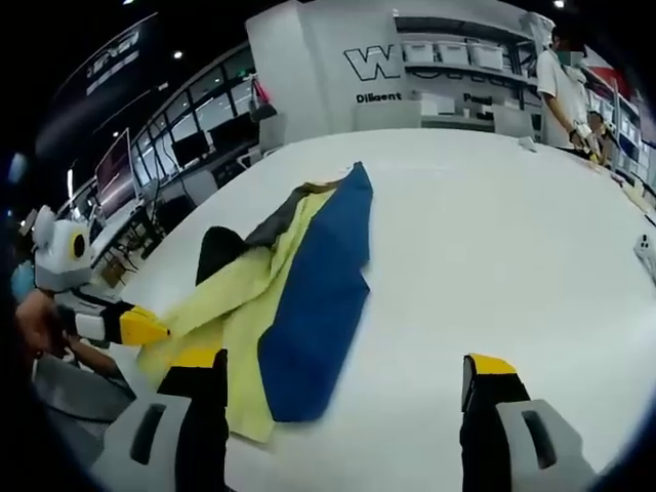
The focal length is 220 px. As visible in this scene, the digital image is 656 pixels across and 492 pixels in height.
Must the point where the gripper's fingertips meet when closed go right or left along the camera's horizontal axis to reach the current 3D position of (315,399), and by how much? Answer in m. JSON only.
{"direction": "left", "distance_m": 0.029}

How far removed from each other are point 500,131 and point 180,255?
2211 mm

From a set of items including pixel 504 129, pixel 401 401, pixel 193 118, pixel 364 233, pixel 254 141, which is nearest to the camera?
pixel 401 401

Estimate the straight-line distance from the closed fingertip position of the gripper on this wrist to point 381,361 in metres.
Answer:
0.043

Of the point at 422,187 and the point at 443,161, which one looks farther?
the point at 443,161

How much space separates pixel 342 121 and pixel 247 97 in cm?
178.8

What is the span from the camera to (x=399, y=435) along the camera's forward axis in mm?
105

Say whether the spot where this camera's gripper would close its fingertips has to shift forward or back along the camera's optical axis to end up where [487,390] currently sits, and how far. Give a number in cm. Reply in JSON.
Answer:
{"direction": "back", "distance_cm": 6.8}

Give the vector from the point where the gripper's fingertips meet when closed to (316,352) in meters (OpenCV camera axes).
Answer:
(-0.030, 0.022, 0.034)

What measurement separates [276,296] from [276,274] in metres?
0.035

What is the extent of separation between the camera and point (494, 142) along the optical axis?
1.939 ft

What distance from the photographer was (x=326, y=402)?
0.437ft

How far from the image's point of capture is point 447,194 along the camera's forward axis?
0.330 m

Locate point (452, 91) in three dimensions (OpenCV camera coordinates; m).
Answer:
(1.290, -1.880, 1.690)

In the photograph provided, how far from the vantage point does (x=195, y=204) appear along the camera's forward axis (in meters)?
1.965

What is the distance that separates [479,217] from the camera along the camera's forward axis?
0.266 m

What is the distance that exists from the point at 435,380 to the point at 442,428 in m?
0.040

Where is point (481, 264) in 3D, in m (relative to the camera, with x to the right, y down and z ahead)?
(0.156, 0.010, 0.202)

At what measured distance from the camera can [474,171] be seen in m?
0.393

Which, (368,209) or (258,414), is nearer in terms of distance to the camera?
(258,414)

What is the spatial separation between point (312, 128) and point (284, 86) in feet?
2.265

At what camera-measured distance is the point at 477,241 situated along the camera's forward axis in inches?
9.09

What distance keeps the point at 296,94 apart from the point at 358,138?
2.037 m

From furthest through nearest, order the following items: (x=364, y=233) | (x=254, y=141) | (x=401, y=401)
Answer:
(x=254, y=141)
(x=364, y=233)
(x=401, y=401)

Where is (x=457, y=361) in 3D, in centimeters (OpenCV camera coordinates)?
(9.2, 8.2, 13.6)

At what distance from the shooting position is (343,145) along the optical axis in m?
0.749

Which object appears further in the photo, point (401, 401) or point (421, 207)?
point (421, 207)
